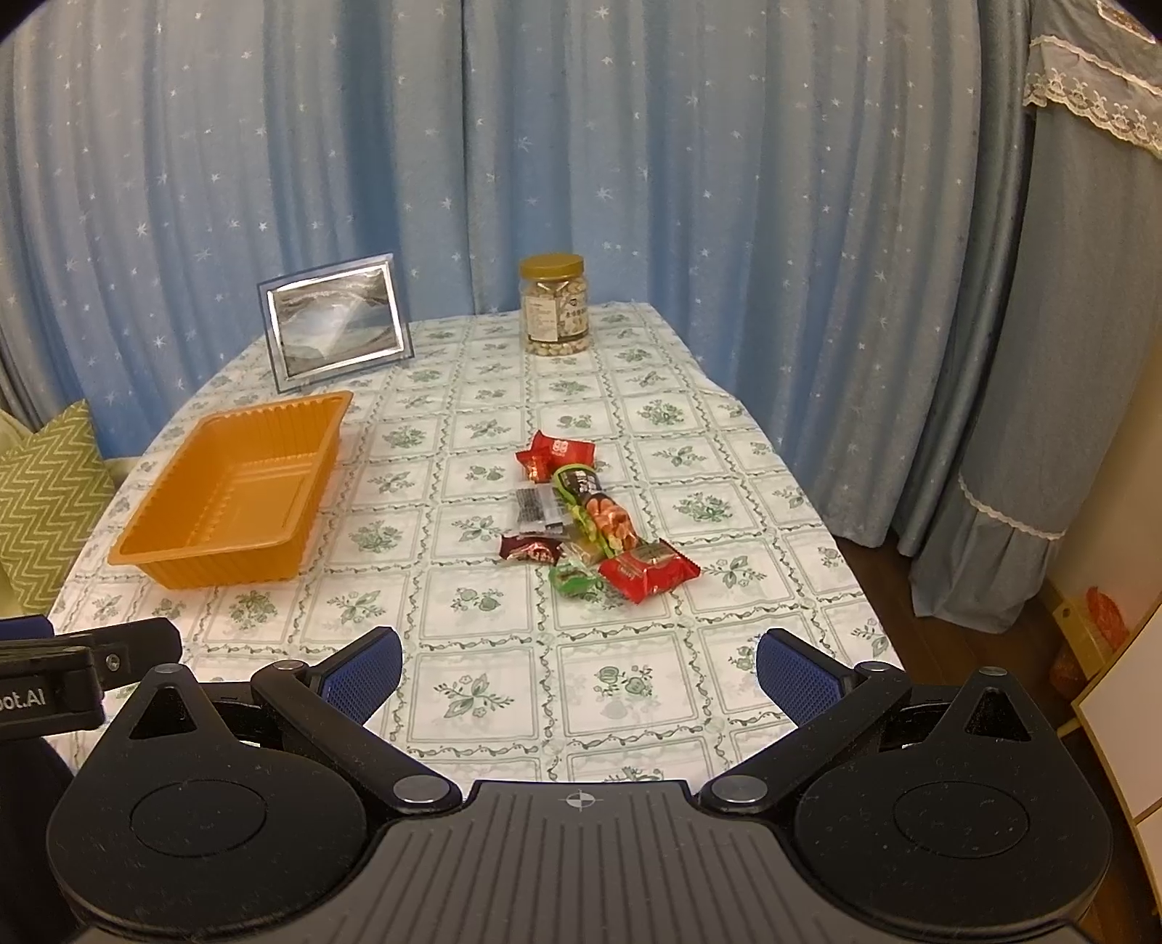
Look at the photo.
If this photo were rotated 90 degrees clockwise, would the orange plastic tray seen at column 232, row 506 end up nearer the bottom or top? top
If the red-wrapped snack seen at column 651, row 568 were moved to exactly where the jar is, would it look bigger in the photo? no
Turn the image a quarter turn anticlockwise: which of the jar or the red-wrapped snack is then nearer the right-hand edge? the red-wrapped snack
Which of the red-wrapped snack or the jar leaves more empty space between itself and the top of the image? the red-wrapped snack
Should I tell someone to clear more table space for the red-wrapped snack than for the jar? no
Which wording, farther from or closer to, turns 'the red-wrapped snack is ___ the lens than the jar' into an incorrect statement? farther from
